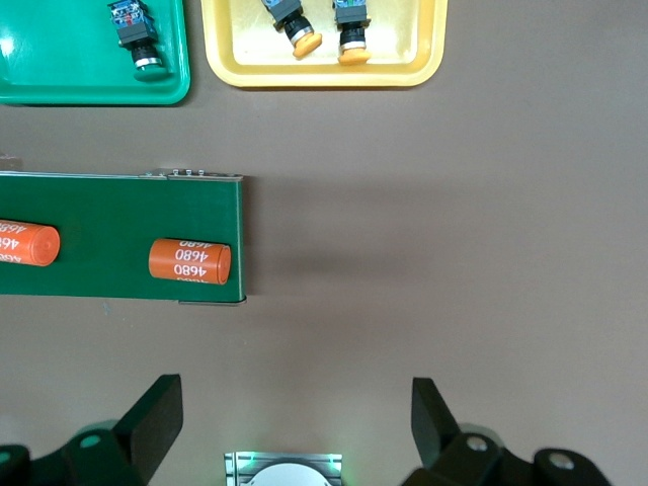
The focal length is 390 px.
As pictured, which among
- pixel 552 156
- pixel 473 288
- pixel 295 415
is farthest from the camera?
pixel 295 415

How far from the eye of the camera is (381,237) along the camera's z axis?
1.729 feet

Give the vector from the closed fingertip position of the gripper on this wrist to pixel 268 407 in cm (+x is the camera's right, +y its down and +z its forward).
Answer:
(-8.1, 19.8, 45.4)

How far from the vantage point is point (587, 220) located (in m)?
0.52

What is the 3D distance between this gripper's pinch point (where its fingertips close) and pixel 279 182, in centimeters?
37.1

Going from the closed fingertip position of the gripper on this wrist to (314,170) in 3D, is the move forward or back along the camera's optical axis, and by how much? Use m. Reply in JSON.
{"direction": "forward", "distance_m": 0.336}

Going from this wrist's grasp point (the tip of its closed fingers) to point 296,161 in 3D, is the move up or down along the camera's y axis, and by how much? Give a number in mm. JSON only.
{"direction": "up", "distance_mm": 165}

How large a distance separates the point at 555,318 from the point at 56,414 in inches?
31.04

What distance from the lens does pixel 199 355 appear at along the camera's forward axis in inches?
23.14

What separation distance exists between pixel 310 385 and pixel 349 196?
11.79 inches

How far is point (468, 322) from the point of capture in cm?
56.8

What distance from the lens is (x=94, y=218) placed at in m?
0.45

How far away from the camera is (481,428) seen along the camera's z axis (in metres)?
0.63

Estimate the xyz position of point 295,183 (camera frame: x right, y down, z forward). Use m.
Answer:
(-0.040, -0.078, 0.505)

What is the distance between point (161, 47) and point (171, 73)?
30mm

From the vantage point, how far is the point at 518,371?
594 millimetres

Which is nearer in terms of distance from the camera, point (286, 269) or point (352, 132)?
point (352, 132)

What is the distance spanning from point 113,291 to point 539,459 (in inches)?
19.36

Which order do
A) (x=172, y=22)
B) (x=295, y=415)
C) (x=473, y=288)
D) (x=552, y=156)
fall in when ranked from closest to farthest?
(x=172, y=22)
(x=552, y=156)
(x=473, y=288)
(x=295, y=415)

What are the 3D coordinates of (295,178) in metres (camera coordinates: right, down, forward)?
(-0.040, -0.085, 0.502)

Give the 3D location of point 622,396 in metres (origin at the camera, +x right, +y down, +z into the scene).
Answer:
(0.462, 0.237, 0.607)

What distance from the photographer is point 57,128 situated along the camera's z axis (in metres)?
0.48

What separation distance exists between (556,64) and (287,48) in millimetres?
318

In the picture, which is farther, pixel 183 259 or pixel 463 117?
pixel 463 117

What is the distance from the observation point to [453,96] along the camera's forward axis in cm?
47.0

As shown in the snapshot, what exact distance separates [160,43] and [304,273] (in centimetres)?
33.2

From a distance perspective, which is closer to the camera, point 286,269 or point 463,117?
point 463,117
